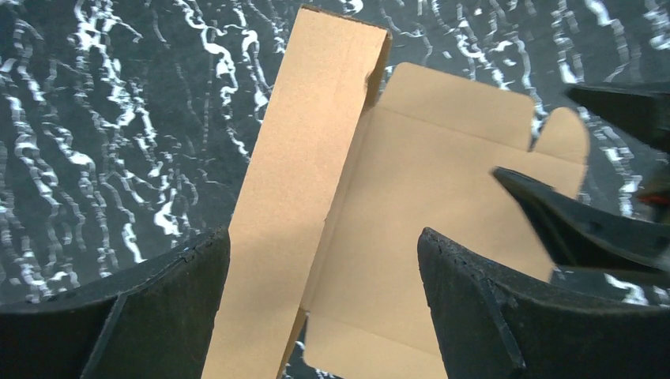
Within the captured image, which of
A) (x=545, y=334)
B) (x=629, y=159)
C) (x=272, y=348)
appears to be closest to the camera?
(x=545, y=334)

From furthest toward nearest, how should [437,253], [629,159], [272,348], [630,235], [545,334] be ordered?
[629,159] > [272,348] > [630,235] > [437,253] > [545,334]

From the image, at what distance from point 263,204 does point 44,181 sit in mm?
388

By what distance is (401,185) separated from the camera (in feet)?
1.281

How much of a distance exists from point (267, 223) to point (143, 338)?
140mm

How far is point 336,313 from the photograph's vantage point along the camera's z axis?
1.303 ft

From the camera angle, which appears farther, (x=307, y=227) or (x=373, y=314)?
(x=373, y=314)

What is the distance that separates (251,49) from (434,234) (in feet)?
1.179

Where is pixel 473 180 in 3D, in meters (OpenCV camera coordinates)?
(0.163, -0.014, 0.383)

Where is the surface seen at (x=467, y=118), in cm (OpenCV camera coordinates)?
(15.6, -8.4, 38.5)

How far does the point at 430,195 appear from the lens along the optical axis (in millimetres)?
387

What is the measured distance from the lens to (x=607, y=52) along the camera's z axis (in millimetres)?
371

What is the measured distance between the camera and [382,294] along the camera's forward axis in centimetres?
39.2

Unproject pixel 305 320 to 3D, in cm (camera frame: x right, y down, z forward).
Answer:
(-2.8, 14.9, 39.9)

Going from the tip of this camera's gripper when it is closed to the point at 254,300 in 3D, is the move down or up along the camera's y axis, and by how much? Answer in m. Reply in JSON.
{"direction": "down", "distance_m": 0.052}

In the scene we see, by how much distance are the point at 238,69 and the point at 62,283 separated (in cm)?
35.2

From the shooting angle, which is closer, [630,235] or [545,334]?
[545,334]

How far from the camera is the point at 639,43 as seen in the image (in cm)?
36.8

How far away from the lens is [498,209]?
0.380 metres

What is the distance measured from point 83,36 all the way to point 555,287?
0.552 m

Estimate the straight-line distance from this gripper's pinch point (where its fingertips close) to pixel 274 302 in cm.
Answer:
9.3

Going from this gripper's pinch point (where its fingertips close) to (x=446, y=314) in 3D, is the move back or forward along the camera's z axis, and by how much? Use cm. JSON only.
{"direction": "back", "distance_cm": 3.5}

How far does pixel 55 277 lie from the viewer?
1.414ft

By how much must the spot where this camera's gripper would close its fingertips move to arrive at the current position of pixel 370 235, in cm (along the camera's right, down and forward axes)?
(5.1, 3.2, 24.4)

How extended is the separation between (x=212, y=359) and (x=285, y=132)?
15.6 cm

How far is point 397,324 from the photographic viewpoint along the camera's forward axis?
1.282 feet

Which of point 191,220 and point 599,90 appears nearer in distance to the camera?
point 599,90
